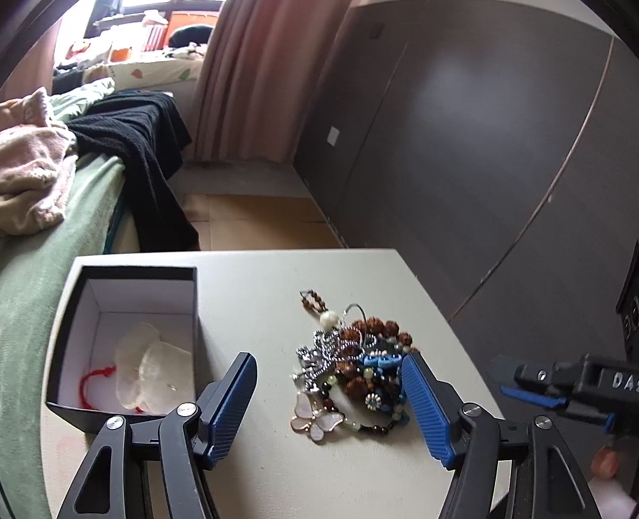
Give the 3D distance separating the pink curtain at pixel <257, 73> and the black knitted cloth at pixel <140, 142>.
98.1 centimeters.
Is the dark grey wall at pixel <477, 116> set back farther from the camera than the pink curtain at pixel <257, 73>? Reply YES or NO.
NO.
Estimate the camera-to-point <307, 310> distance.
26.4 centimeters.
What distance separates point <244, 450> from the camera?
14.5 centimeters.
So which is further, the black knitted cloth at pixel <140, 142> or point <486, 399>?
The black knitted cloth at pixel <140, 142>.
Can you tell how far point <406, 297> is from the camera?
32.1 centimeters.
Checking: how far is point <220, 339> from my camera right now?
21.1 centimeters.
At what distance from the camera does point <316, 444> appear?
16.3 centimeters.
